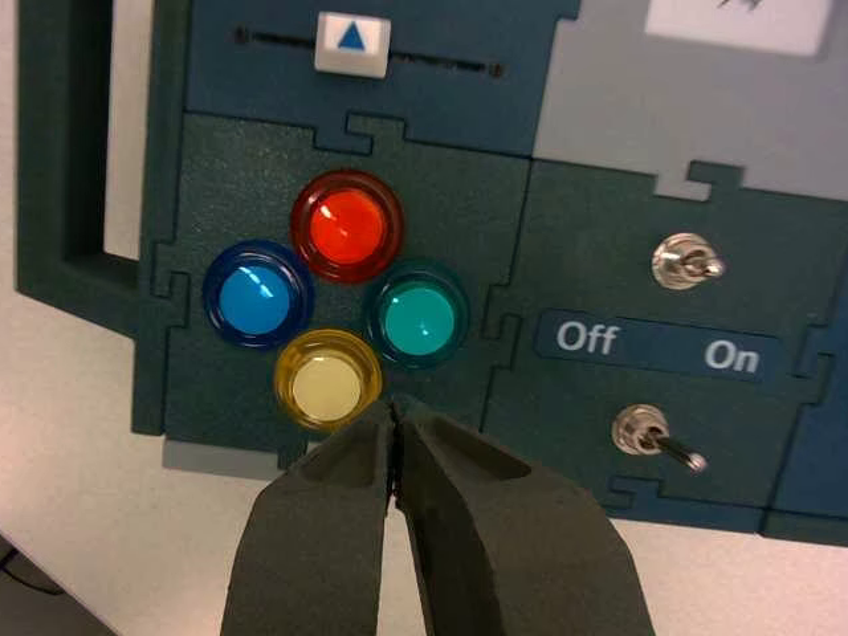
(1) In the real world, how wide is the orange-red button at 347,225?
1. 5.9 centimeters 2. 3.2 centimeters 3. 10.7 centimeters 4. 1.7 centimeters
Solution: 2
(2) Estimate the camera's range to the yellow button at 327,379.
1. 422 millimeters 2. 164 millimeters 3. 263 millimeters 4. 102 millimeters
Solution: 2
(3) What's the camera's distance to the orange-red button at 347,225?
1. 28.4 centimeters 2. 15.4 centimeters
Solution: 2
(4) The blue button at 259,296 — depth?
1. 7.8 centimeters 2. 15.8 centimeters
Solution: 2
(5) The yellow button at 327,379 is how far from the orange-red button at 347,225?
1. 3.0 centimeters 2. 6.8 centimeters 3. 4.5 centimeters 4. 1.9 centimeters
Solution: 3
